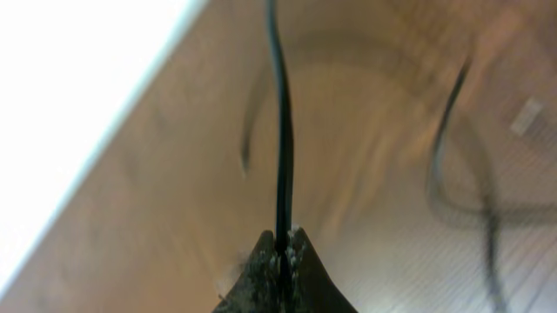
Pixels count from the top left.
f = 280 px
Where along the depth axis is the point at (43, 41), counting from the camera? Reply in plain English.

I'd estimate 11.6 inches.

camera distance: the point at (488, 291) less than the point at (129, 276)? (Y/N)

Y.

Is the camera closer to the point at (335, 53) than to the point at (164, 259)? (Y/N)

Y.

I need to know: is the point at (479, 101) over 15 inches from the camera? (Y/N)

N.

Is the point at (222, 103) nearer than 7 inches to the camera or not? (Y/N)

N.

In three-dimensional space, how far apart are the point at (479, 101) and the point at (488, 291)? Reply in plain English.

Approximately 6.8 inches.

